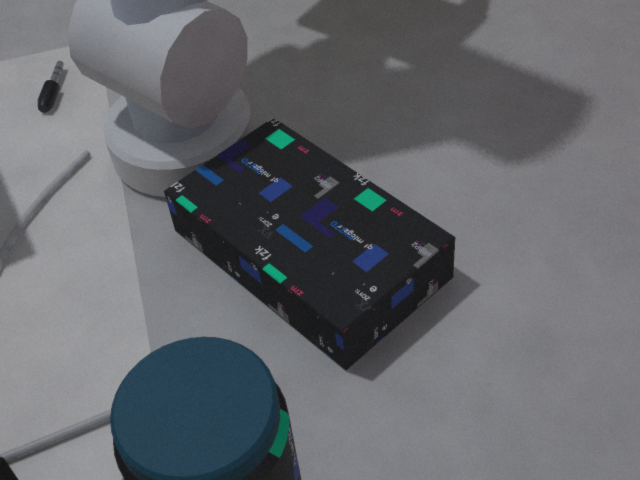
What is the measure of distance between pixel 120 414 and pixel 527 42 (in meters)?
0.495

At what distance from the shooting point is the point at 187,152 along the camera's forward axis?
2.092 ft

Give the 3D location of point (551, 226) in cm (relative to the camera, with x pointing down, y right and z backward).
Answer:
(-0.9, 15.5, -61.4)

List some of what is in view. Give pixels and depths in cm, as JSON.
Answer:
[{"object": "box", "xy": [312, 239], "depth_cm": 56.8}]

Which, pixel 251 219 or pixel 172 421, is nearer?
pixel 172 421

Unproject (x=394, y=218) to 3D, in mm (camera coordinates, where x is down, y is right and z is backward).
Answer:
(-13, 46, -574)

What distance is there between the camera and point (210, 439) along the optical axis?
1.250 ft

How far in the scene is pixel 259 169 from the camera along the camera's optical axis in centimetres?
61.3

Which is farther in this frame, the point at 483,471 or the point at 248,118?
the point at 248,118

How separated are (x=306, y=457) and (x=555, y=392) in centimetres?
14.8

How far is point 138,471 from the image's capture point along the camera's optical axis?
377 mm

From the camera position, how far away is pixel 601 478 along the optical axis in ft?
1.619

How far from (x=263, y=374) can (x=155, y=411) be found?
0.159 ft

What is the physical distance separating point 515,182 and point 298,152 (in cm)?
15.4

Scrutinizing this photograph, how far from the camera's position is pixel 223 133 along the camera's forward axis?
0.648m

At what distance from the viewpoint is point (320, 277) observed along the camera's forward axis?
54.7 centimetres

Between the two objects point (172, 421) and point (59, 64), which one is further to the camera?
point (59, 64)

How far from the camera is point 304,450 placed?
51.8cm
